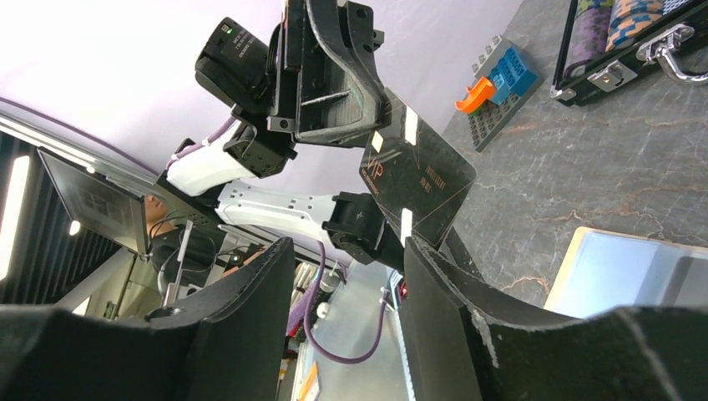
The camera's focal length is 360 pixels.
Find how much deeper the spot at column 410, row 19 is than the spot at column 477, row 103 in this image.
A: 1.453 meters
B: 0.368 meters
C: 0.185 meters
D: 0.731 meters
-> C
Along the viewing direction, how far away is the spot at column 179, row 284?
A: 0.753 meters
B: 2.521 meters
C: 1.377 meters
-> A
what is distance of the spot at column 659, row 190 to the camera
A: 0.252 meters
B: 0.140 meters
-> A
